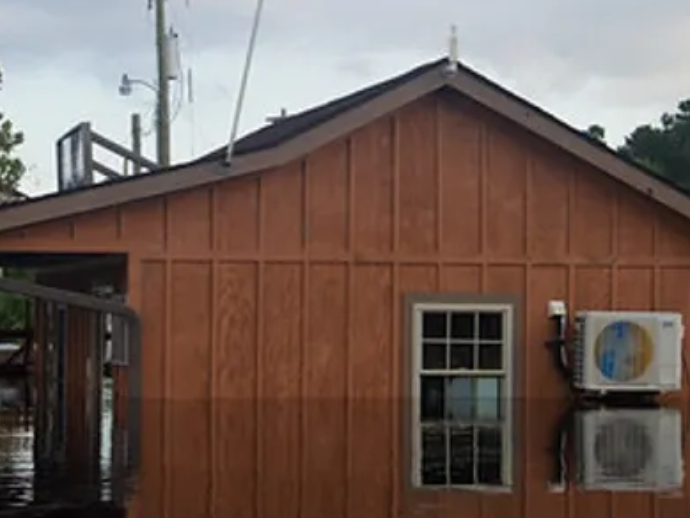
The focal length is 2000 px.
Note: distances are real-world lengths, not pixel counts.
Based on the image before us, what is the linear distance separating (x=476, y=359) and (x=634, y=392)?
232 centimetres

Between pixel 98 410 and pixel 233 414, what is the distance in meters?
2.81

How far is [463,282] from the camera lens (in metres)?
27.0

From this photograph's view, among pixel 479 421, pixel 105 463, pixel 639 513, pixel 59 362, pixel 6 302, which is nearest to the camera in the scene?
pixel 639 513

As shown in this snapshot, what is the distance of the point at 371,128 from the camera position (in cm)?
2668

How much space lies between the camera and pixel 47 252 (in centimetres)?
2571

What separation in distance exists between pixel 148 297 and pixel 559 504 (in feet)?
34.0

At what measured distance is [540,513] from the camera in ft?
52.2

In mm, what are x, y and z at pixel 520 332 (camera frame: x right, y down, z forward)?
(2386, 1000, 27379)

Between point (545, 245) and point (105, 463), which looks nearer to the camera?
point (105, 463)

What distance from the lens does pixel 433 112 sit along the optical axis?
26.9 meters

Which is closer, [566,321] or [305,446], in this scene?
[305,446]

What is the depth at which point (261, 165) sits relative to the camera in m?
25.8

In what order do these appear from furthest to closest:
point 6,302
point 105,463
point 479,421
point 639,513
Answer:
point 6,302 > point 479,421 > point 105,463 > point 639,513

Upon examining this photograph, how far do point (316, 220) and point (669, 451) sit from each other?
21.9 ft

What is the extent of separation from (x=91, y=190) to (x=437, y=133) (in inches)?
193

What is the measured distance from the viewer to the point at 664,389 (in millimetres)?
27376

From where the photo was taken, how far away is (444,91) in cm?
2669

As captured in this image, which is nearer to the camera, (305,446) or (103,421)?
(305,446)

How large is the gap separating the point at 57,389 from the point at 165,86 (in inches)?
567

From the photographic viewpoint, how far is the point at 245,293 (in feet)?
86.1

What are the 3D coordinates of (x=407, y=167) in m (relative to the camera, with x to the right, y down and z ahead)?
(0.83, -1.22, 26.80)

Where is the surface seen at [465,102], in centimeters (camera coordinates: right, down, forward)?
(161, -210, 2678)
